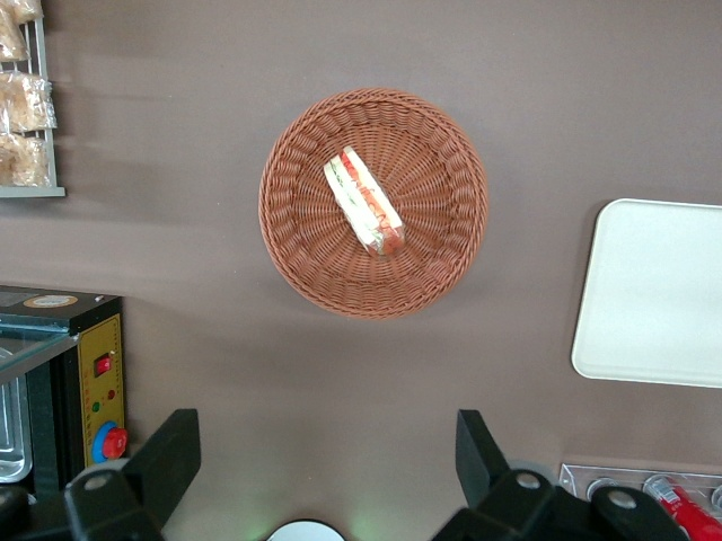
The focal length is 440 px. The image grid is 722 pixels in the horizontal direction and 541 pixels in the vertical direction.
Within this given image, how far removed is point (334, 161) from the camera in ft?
1.888

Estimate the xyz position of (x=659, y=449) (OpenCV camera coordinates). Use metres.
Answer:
(0.463, 0.271, 0.681)

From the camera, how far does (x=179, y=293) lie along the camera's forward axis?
0.648 metres

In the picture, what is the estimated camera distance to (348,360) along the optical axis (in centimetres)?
66.3

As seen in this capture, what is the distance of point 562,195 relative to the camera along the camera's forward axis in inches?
23.82

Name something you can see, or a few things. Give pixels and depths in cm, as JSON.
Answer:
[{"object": "tray", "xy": [653, 293], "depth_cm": 62.9}]

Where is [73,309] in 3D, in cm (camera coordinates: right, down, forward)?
(-38.0, 4.3, 57.0)

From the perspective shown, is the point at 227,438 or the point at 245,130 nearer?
the point at 245,130

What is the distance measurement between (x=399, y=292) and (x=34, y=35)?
1.937ft

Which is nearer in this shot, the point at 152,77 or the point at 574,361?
the point at 152,77

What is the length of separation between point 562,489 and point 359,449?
0.629m

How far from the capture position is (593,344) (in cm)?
64.7

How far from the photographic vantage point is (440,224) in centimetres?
60.4

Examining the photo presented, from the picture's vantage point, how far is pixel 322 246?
2.012 ft

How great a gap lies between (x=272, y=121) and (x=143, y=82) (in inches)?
7.12

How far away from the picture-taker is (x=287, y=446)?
69.7cm

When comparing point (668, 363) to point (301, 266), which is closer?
point (301, 266)

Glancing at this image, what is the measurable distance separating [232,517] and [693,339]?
0.776 m
